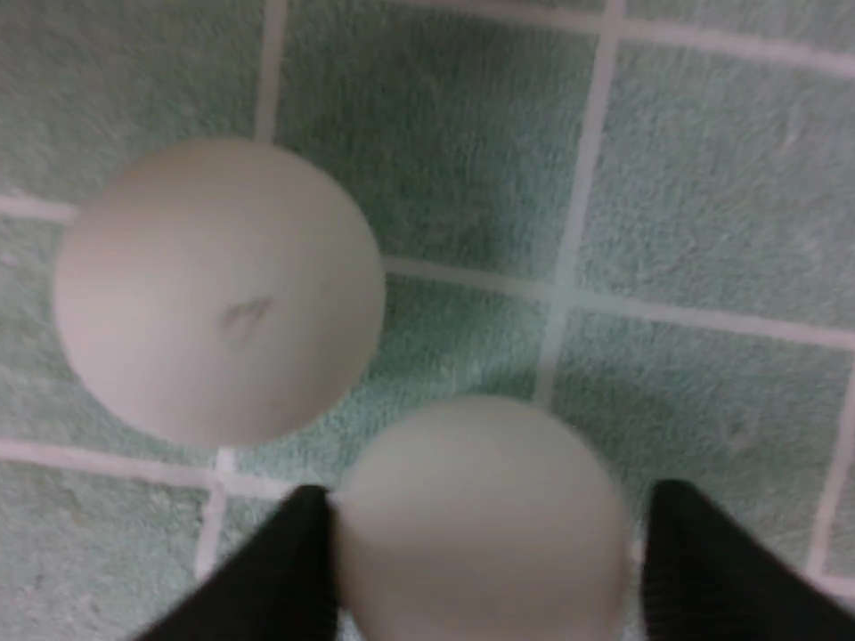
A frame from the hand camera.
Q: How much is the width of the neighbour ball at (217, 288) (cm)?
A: Close to 3.9 cm.
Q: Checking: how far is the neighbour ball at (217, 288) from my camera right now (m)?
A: Around 0.088 m.
